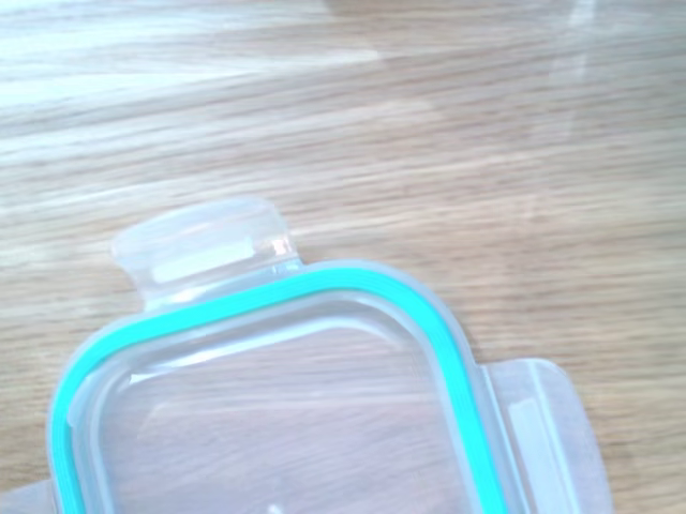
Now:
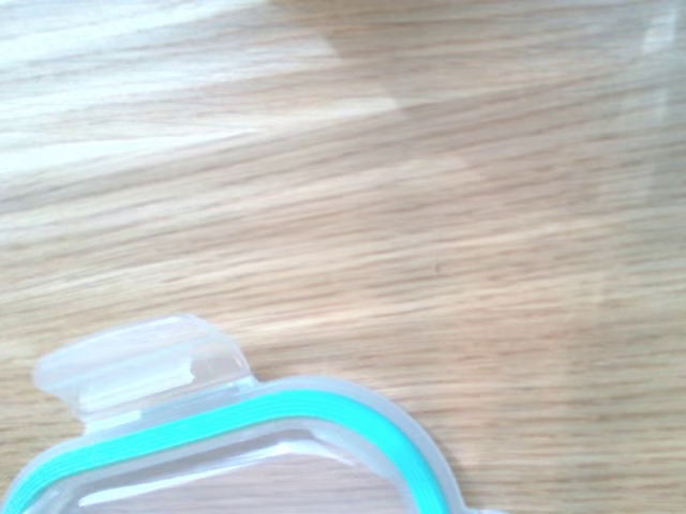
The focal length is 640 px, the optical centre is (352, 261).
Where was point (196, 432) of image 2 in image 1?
[196, 321]
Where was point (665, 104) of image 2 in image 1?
[584, 66]
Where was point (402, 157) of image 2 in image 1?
[380, 99]
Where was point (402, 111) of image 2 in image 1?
[382, 62]
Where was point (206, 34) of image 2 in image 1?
out of view
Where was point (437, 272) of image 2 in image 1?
[405, 192]
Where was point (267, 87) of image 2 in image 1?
[270, 36]
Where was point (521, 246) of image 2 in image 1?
[472, 173]
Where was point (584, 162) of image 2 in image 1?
[523, 108]
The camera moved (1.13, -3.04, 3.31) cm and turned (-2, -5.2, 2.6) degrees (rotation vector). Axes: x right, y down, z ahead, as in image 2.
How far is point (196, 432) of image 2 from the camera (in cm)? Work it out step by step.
Same point in image 1: (196, 321)
Lens distortion: small
Corrected for the turn = (196, 321) rotated by (2, 5.2, -2.6) degrees = (259, 303)
Disparity in y = 303 - 432 = -129 px
Pixels from centre = 303 - 261 = 42 px
Depth = (focal length × move down - pixels from centre × move ahead) / disparity = (640 × (-3.04) - 42 × 3.31) / (-129) = (-1945.6 - 139.02) / (-129) = -2084.62 / (-129) = 16.2 cm
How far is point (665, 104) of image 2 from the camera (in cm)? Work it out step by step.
Same point in image 1: (584, 66)
Lens distortion: small
Corrected for the turn = (584, 66) rotated by (2, 5.2, -2.6) degrees = (645, 21)
Disparity in y = 21 - 104 = -83 px
Pixels from centre = 21 - 261 = -240 px
Depth = (focal length × move down - pixels from centre × move ahead) / disparity = (640 × (-3.04) - (-240) × 3.31) / (-83) = (-1945.6 - (-794.4)) / (-83) = -1151.2 / (-83) = 13.9 cm
